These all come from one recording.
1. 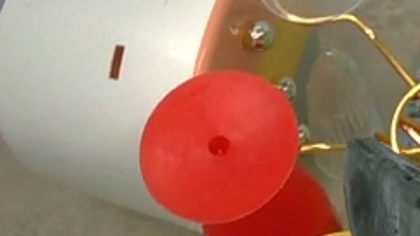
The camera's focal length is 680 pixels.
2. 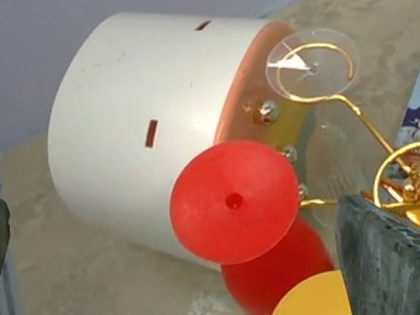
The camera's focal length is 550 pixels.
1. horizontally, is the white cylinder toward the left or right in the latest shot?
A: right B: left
B
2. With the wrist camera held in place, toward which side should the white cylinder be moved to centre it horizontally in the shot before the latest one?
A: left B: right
B
